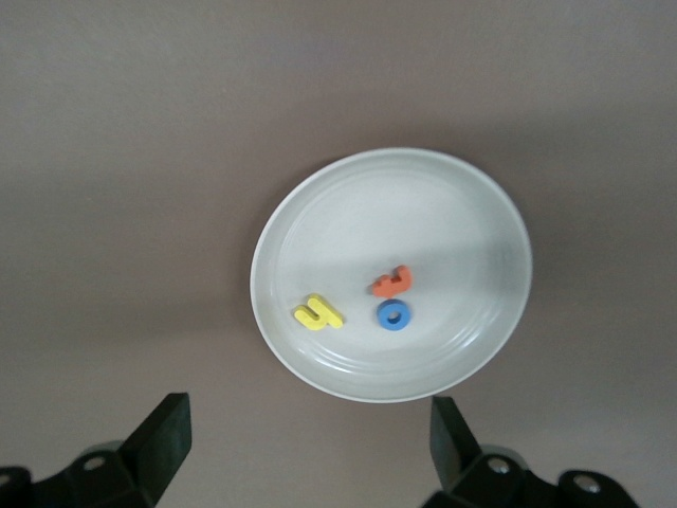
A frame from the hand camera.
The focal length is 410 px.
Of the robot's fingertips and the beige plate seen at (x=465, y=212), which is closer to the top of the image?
the beige plate seen at (x=465, y=212)
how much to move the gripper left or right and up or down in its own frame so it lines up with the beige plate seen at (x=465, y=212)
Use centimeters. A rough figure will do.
10 to the right, then 8 up
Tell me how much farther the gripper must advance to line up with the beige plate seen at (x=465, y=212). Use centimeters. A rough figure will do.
13
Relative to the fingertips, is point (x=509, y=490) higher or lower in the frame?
lower
